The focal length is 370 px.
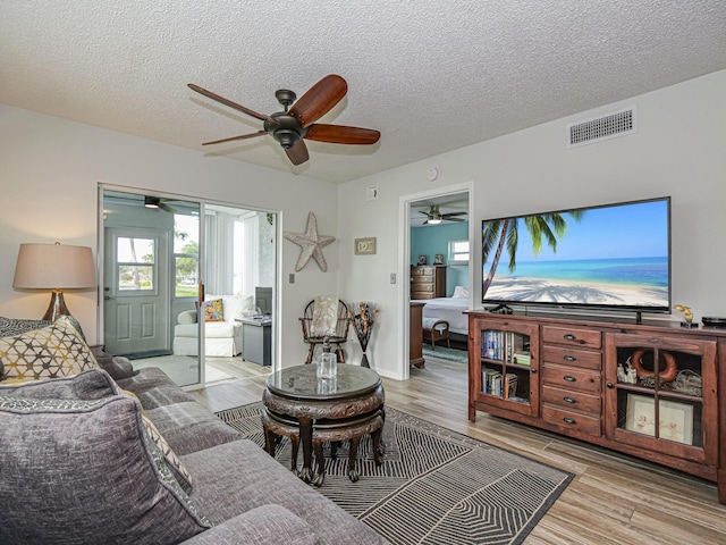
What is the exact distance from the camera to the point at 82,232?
3311 mm

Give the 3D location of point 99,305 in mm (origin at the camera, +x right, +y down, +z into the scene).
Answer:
(-2444, 310, 3434)

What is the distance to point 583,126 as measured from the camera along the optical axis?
9.87 ft

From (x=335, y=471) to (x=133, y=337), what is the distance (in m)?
2.63

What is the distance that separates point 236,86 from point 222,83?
9 centimetres

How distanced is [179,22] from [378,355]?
3.86 meters

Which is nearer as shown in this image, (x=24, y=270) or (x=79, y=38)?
(x=79, y=38)

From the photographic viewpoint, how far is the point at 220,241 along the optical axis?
6.78m

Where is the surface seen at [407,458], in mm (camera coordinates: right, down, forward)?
(303, 1256, 2510)

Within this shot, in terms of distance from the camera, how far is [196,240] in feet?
13.5

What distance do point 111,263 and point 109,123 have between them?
1287 millimetres

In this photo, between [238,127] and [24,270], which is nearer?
[24,270]

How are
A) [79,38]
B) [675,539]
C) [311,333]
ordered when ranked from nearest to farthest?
[675,539]
[79,38]
[311,333]

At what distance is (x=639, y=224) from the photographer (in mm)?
2514

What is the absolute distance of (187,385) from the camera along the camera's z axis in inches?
158

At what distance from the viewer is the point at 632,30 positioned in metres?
2.05

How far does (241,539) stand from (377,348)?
4.03 metres

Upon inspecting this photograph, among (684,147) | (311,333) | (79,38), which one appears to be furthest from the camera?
(311,333)

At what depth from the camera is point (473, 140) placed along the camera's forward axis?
3662 mm

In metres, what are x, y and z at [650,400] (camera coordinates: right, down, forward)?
(1.80, 0.80, 2.32)

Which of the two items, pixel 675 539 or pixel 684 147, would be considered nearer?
pixel 675 539

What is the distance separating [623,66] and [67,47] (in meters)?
3.44

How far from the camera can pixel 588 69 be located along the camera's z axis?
243 centimetres
